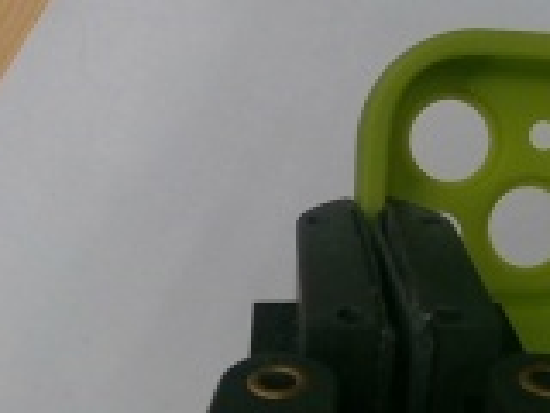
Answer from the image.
closer to viewer the surface at 397,49 vs the surface at 108,101	the surface at 397,49
Euclidean distance the surface at 60,115 to the surface at 152,366	120 mm
depth at the surface at 280,400	68 mm
